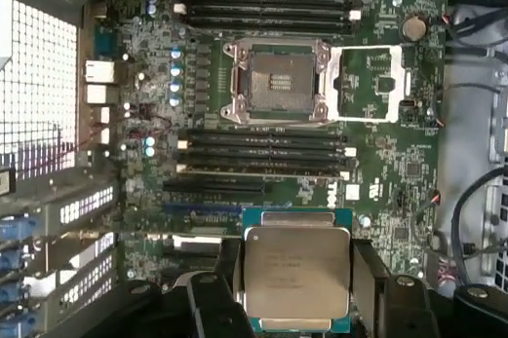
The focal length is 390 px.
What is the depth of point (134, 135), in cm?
34.1
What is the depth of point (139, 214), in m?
0.350
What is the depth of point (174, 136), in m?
0.343
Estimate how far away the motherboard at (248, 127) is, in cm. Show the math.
Actual size ≈ 28.6 cm
Edge pixels: (116, 124), (437, 133)
Size in pixels = sqrt((437 - 116)^2 + (133 - 124)^2) = 321 px
Depth = focal length * actual size / size in pixels = 390 * 28.6 / 321 = 34.7 cm
